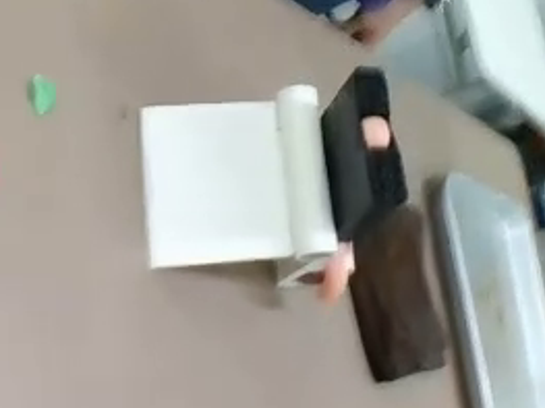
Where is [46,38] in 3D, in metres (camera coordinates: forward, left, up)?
(0.417, 0.132, 0.094)

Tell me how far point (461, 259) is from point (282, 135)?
0.393m

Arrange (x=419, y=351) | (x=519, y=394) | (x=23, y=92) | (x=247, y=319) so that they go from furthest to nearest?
(x=519, y=394) → (x=419, y=351) → (x=247, y=319) → (x=23, y=92)

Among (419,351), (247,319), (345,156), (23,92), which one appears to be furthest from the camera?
(419,351)

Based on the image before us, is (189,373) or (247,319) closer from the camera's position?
(189,373)

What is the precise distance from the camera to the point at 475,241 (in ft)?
2.951

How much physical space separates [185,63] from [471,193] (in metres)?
0.497

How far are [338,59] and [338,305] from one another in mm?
253

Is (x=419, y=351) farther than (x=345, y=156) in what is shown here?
Yes

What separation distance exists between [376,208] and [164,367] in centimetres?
15.3

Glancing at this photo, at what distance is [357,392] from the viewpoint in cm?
59.2

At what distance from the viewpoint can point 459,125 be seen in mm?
979

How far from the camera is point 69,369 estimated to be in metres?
0.374

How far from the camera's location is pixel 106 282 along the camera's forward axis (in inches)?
16.18

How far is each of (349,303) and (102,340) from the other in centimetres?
26.7

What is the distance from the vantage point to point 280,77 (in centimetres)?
62.4

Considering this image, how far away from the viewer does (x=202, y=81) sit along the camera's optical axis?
0.530 m

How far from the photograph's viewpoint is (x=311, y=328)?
1.855ft

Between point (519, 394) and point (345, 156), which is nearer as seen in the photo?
point (345, 156)

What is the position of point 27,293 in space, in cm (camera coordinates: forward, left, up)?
(36.5, 12.4, -4.4)

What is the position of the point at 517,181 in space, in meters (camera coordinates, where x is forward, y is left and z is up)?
(1.140, -0.383, 0.036)

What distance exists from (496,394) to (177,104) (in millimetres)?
545

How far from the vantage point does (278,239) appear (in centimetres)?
45.1
